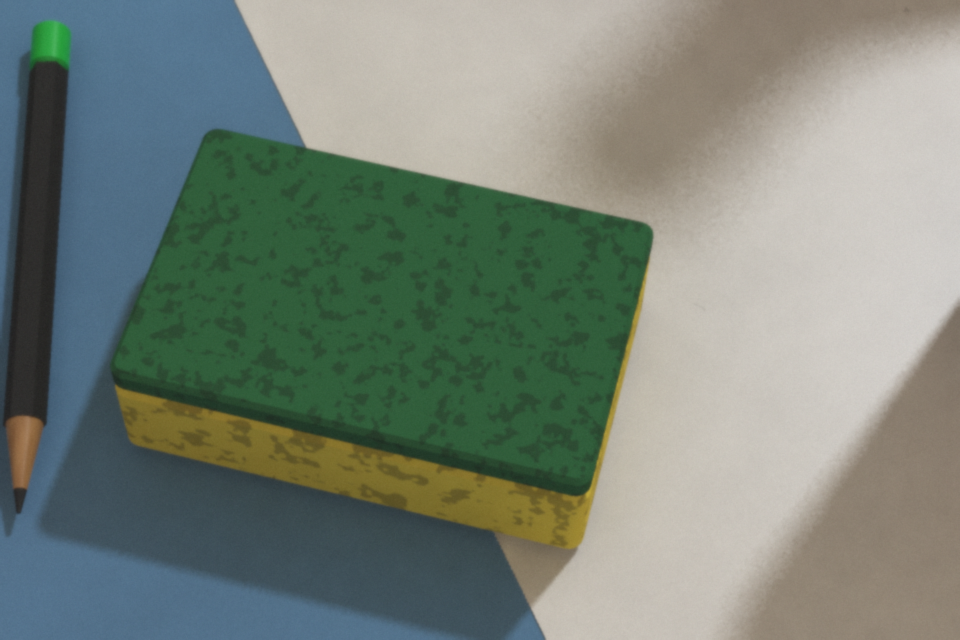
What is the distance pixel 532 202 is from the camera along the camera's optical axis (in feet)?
1.250

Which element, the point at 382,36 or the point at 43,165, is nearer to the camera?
the point at 43,165

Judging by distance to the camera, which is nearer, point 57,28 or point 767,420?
point 767,420

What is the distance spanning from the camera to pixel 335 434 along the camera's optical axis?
0.357 m

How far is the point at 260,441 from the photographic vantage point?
1.205 ft

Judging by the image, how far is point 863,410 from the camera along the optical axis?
39.1 cm

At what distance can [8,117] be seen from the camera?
1.394 feet

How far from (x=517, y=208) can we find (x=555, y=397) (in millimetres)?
41

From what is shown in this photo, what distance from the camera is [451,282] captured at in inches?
14.62

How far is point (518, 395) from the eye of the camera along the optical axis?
0.359 meters

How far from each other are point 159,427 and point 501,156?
0.316ft

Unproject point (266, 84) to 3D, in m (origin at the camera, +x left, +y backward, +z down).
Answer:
(0.045, -0.431, -0.050)

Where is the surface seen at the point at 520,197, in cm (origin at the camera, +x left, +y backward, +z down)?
(-0.8, -38.2, -2.3)

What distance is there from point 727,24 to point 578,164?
5.1 cm

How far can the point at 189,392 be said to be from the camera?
14.12 inches

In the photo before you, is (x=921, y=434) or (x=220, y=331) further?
(x=921, y=434)

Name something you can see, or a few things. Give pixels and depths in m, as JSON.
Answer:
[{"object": "pencil", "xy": [36, 251], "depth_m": 0.398}]

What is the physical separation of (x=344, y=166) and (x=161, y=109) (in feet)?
0.200
